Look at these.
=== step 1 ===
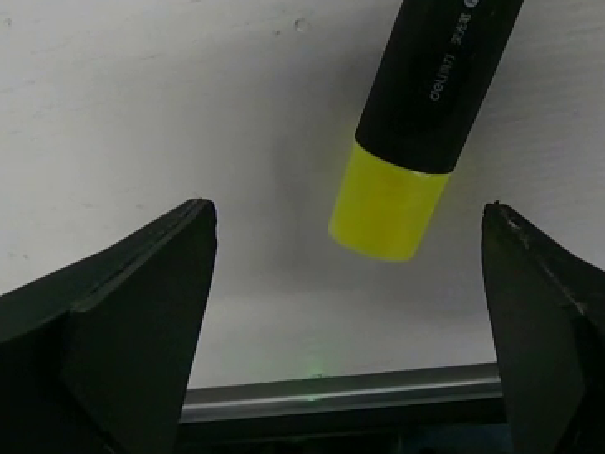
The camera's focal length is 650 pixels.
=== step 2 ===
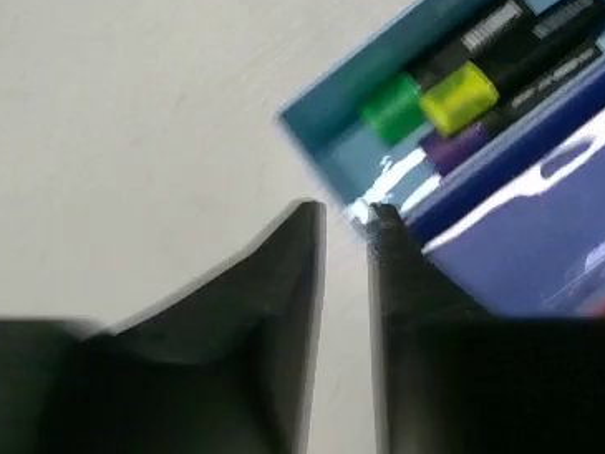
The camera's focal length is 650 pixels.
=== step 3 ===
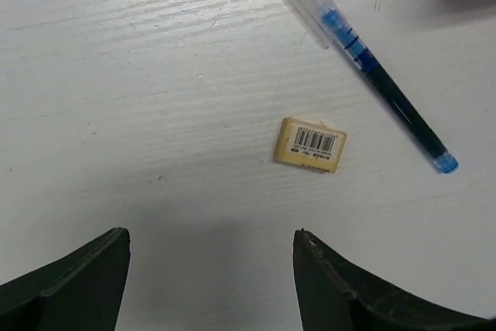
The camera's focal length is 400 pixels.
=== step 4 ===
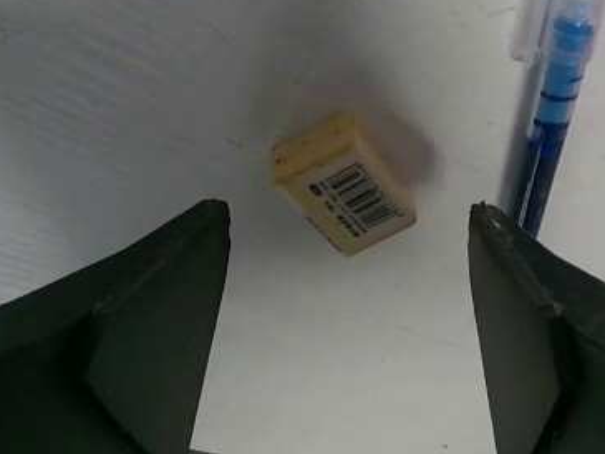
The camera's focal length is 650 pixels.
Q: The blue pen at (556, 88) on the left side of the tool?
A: No.
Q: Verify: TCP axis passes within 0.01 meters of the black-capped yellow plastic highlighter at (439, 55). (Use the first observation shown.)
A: No.
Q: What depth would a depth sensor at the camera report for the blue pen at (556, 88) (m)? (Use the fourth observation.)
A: 0.147
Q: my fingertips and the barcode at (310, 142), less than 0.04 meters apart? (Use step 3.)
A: No.
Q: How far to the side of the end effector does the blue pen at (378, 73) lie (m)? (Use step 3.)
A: right 0.084
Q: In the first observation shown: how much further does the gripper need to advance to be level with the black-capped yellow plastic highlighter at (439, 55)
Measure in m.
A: 0.030
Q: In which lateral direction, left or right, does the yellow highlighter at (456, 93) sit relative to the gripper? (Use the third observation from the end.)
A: right
